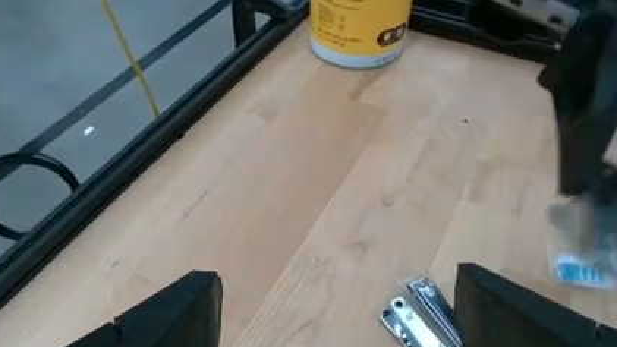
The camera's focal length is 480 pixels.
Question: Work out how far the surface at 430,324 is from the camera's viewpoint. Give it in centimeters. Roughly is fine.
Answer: 31 centimeters

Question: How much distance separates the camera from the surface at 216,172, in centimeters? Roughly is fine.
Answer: 42 centimeters

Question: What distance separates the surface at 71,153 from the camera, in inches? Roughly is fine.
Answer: 65 inches

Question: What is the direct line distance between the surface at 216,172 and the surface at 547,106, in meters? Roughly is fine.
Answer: 0.33 meters

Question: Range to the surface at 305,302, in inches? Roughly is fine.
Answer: 13 inches

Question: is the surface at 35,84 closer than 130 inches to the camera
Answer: yes

